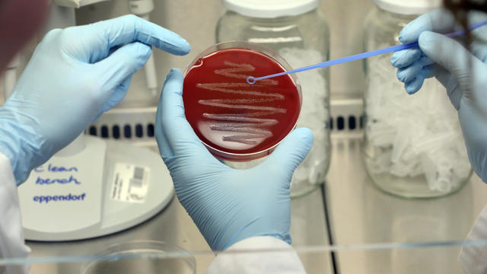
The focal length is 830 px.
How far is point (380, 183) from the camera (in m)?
0.775
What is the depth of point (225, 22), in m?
0.749
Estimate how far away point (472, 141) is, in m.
0.636
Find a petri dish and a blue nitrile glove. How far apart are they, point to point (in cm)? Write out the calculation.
Petri dish: pixel (240, 100), depth ≈ 64.1 cm
Blue nitrile glove: pixel (226, 185), depth ≈ 60.6 cm
Gap in the image plane ≈ 6.4 cm
Depth gap = 64.1 - 60.6 = 3.5 cm
Distance = √(gap in the image plane² + depth gap²) = √(6.4² + 3.5²) = 7.3 cm
